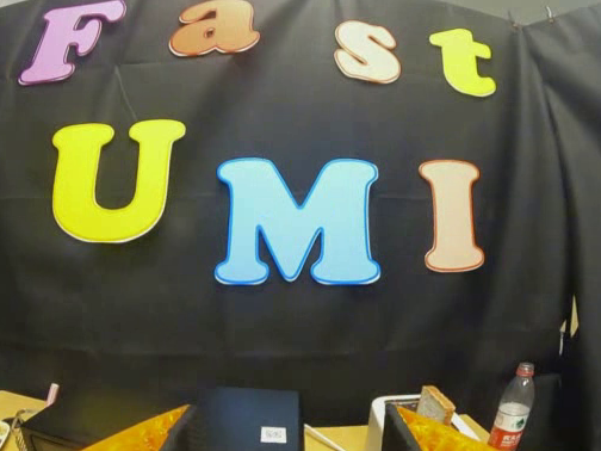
[INFO] the spot at <361, 267> observed depth (millimeters): 823
[INFO] Euclidean distance the spot at <361, 267> to the spot at <73, 346> (millimeters): 682
[INFO] measured depth of the spot at <338, 378> (millimeters): 788
[INFO] the spot at <73, 346> range from camera (millimeters): 707
[INFO] the spot at <75, 240> distance to camera (millimeters): 742
